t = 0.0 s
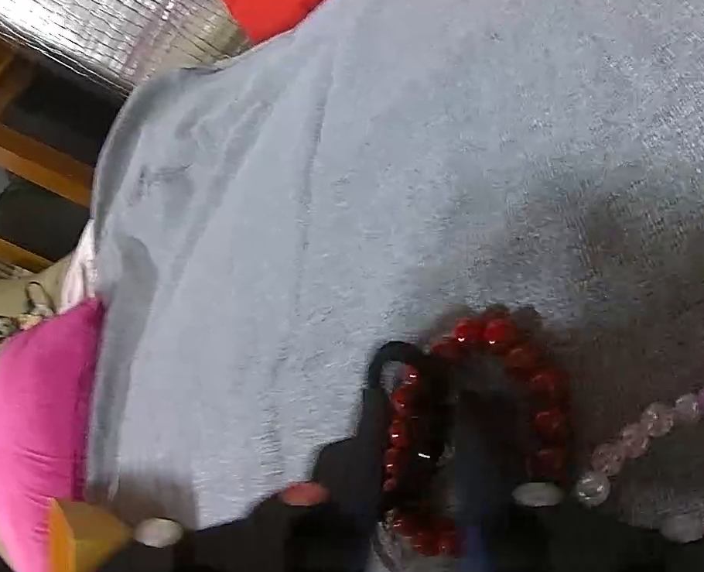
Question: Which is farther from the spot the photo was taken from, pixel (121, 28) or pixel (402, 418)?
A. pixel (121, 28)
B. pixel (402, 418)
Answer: A. pixel (121, 28)

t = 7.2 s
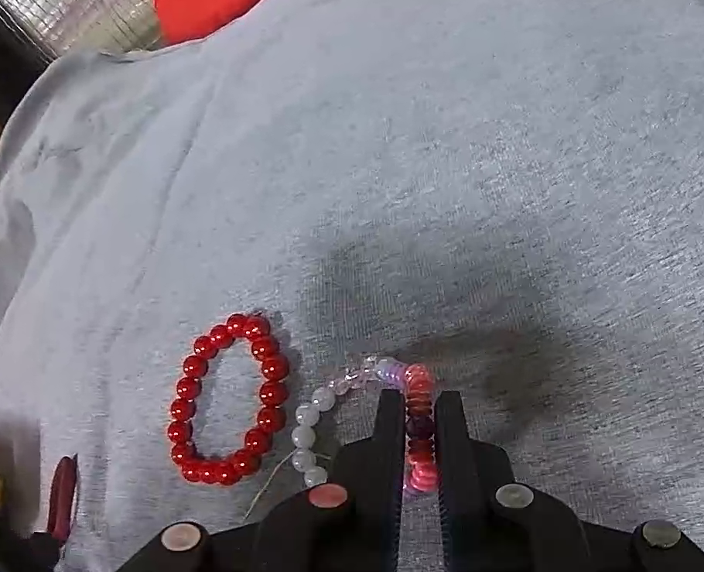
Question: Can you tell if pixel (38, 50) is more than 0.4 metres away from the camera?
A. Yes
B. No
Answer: A. Yes

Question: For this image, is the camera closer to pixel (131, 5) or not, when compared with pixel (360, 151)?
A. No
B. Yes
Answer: A. No

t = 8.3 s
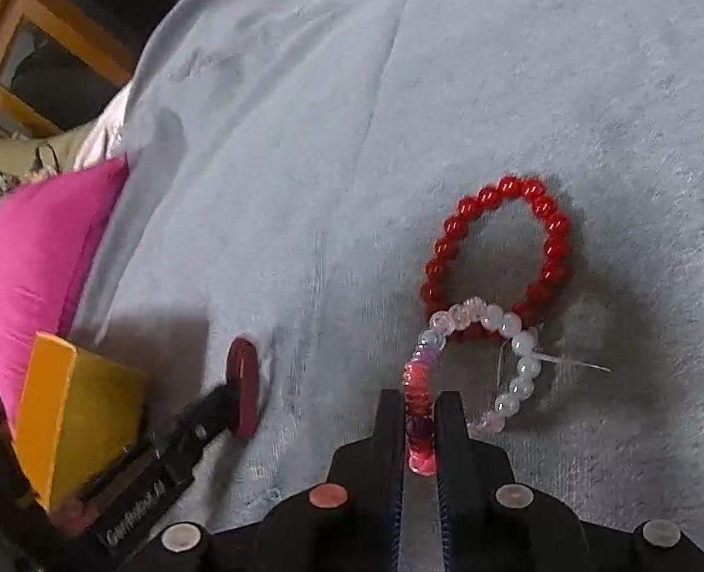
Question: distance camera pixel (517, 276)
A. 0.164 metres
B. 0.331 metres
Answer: A. 0.164 metres

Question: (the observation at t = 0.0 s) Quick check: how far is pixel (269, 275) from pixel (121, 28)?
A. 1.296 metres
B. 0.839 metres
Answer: B. 0.839 metres

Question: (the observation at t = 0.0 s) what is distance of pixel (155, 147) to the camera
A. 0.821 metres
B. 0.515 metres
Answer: B. 0.515 metres

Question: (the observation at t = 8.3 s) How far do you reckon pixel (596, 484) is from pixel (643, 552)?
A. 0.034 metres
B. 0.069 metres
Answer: B. 0.069 metres

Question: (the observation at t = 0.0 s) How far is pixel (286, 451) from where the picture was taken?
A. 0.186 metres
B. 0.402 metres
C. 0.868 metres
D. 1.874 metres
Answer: A. 0.186 metres

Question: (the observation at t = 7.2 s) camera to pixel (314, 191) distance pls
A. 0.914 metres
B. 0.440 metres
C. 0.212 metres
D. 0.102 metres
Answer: C. 0.212 metres

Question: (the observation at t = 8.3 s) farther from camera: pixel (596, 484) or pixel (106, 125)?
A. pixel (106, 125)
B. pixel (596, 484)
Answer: A. pixel (106, 125)

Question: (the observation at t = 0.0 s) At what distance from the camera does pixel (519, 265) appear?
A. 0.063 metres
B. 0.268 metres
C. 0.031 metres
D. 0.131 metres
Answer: D. 0.131 metres

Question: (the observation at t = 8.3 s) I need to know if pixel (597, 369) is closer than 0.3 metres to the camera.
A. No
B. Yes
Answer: B. Yes

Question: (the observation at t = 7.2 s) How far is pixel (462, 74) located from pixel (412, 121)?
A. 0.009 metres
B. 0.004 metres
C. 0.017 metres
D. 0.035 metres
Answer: D. 0.035 metres

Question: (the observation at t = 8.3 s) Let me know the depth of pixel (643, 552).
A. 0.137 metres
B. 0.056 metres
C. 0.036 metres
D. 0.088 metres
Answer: B. 0.056 metres

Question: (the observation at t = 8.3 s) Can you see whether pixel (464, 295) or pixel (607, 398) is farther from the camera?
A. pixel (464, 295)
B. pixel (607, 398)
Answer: A. pixel (464, 295)

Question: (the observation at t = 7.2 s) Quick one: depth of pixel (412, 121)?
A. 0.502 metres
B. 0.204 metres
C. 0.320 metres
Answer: B. 0.204 metres

